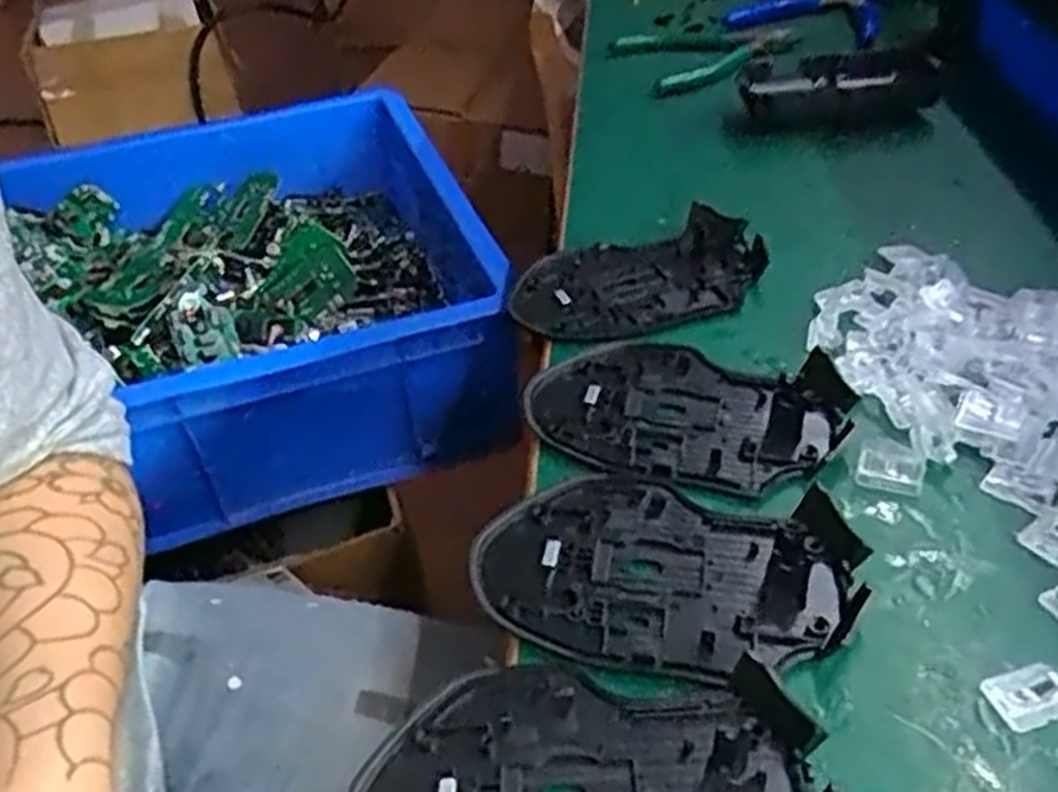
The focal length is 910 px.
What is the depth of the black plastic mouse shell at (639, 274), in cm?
40.7
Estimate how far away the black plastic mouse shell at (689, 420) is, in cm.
33.7
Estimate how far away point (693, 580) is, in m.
0.273
